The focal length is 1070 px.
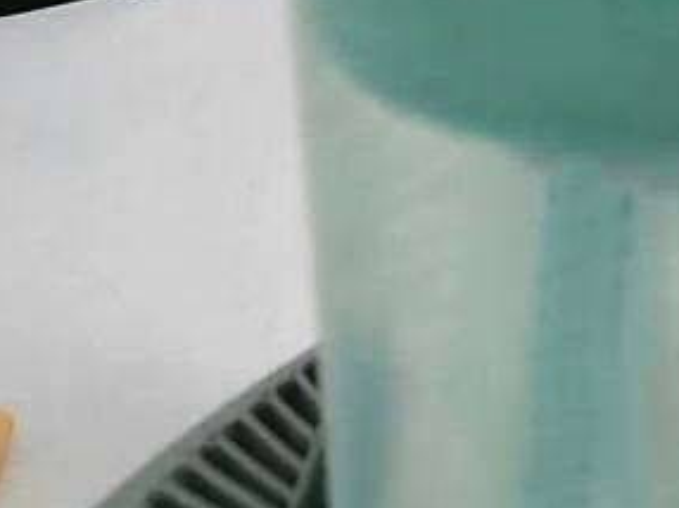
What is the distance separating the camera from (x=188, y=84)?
16.28 inches

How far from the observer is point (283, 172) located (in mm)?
371

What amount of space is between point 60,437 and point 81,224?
0.281 ft

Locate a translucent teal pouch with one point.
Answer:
(580,162)

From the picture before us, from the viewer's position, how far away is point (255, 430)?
108 millimetres

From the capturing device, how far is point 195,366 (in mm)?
310

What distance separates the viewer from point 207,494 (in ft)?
0.327

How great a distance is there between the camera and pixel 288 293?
0.328 meters

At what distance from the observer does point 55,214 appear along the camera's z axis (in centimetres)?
36.2

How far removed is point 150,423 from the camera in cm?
29.6

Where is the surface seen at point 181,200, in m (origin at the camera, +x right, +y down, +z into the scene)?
(-0.052, -0.018, 0.363)

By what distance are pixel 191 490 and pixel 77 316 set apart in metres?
0.236

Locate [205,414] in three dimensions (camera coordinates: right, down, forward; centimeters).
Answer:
(-3.5, 4.2, 29.7)

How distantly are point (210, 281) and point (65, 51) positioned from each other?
0.500ft
